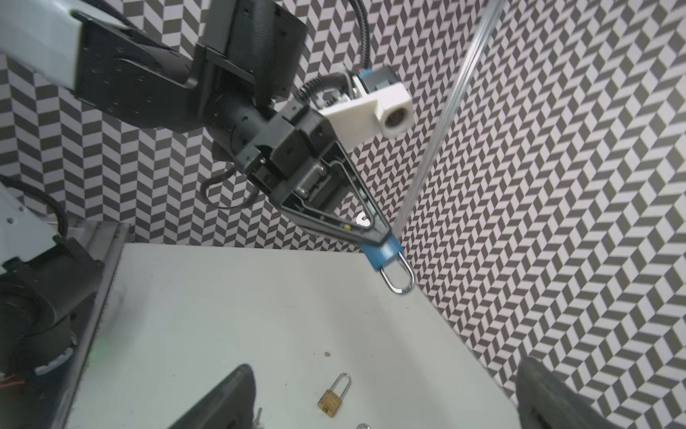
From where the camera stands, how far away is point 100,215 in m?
0.611

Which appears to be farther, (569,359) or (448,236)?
(448,236)

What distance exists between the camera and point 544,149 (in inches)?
22.37

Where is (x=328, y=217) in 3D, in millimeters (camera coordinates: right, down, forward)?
(-8, 3, 191)

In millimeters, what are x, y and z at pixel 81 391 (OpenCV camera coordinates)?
(-320, 205, 361)

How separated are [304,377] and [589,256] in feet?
1.916

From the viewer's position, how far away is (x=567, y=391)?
0.220ft

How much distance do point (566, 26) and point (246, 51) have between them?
718 millimetres

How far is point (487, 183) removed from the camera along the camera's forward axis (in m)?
0.677

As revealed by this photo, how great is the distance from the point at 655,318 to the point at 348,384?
1.762 feet

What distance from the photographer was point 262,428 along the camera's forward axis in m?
0.369

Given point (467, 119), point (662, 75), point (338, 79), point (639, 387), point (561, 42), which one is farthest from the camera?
point (467, 119)

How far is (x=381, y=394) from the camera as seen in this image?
1.504 ft

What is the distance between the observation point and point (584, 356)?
0.448 metres

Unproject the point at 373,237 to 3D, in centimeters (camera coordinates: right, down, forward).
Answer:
(2.3, 1.5, 18.0)

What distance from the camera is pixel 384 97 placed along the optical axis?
0.723ft

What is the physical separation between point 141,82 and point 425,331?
659 millimetres

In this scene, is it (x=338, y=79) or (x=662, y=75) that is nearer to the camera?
(x=338, y=79)

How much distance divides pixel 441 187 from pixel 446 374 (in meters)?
0.500

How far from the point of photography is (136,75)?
222mm

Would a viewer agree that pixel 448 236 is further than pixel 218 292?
Yes

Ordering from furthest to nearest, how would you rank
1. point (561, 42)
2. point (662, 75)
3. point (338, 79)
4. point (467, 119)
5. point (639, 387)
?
point (467, 119) → point (561, 42) → point (662, 75) → point (639, 387) → point (338, 79)

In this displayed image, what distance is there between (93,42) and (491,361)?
803 mm
